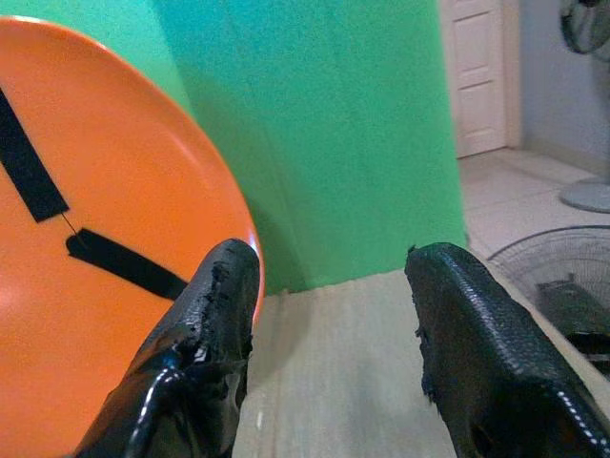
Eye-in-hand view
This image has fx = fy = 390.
What's the camera's distance to the spot at pixel (50, 243)?
A. 8.7in
B. 13.0in
=> A
How far away from the viewer does the spot at pixel (220, 175) sit?
A. 10.2in
B. 6.7in
=> A
What depth would a depth sensor at the camera report for the spot at pixel (174, 285)?
A. 19.1in
B. 13.5in
C. 6.8in
D. 9.6in
=> D
